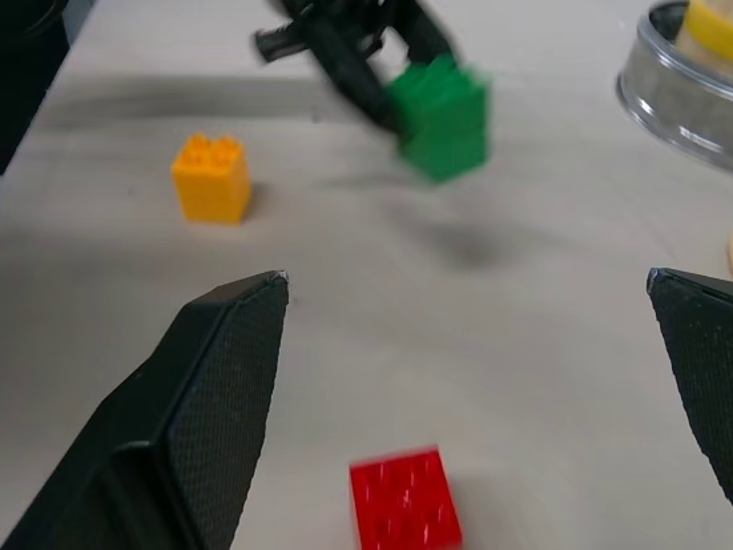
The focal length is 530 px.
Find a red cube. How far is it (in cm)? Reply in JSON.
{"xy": [403, 502], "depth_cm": 15.8}
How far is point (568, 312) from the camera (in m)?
0.261
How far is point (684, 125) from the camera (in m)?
0.395
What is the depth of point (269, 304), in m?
0.091
